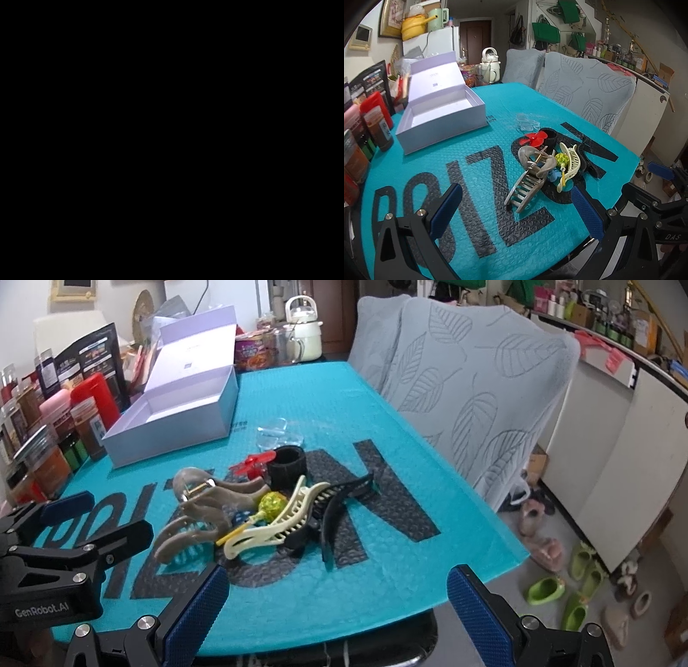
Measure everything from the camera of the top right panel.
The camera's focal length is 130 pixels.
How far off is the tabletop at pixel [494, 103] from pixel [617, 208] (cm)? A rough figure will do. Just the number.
44
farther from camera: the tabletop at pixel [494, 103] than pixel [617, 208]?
Yes
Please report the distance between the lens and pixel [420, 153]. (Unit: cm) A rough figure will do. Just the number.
24
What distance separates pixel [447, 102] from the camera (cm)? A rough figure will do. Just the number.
42
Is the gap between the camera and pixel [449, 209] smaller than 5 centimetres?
No
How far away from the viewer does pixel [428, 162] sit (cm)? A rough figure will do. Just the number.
22
